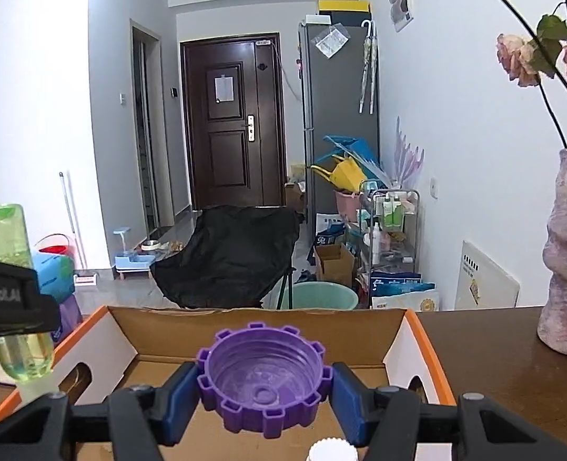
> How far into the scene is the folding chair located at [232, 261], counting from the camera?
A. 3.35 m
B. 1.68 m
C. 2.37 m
B
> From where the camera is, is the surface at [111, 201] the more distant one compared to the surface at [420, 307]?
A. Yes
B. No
A
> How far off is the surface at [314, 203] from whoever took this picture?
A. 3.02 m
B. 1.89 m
A
